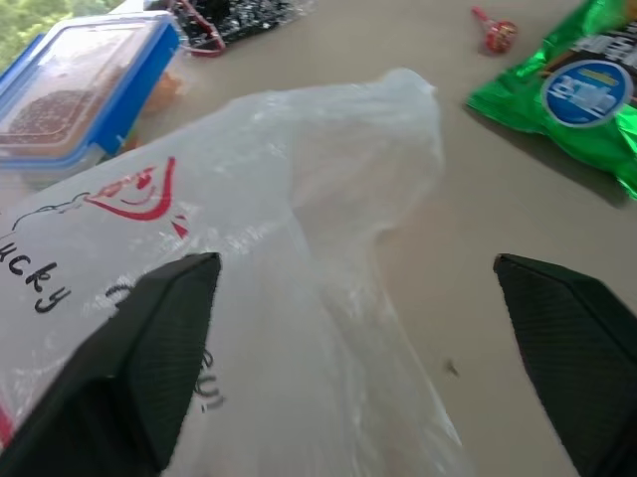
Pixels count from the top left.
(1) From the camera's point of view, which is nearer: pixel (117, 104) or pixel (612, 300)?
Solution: pixel (612, 300)
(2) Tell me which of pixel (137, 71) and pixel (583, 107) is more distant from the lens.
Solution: pixel (137, 71)
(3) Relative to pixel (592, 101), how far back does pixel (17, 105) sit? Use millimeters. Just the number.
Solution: 66
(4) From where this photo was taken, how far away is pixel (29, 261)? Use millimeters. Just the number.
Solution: 128
